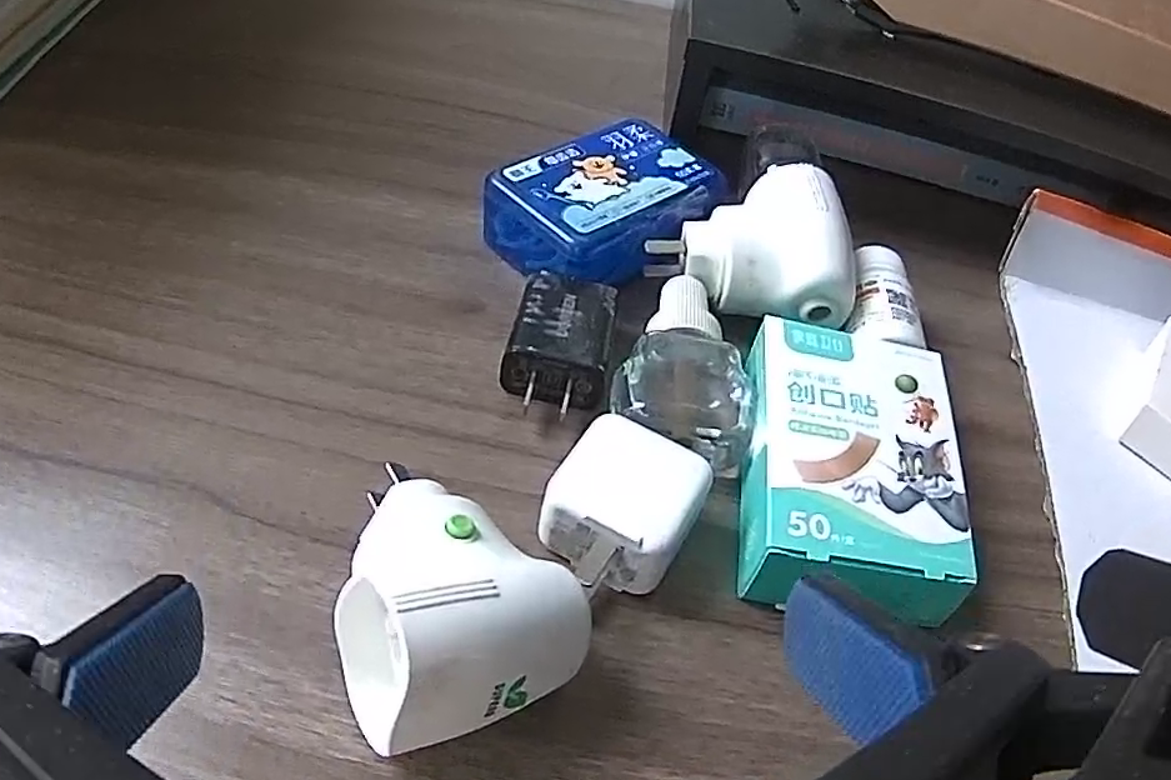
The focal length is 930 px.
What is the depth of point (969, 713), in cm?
8.0
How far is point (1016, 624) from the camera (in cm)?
27.1
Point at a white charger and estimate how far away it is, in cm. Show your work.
Location: (624, 506)
Edges: (557, 467), (683, 542)
Apparent span = √((683 − 557)² + (542 − 467)²) = 147 px
True span ≈ 4.2 cm
Depth = focal length × true span / apparent span = 930 × 4.2 / 147 = 26.6 cm
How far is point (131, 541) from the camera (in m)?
0.268
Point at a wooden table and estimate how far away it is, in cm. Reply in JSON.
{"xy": [28, 319], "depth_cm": 32.8}
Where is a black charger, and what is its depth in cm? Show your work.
Location: (559, 331)
Edges: (509, 337), (612, 352)
Apparent span = √((612 − 509)² + (352 − 337)²) = 104 px
True span ≈ 3.5 cm
Depth = focal length × true span / apparent span = 930 × 3.5 / 104 = 31.3 cm
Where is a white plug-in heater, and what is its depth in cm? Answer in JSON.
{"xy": [459, 625], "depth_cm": 20.4}
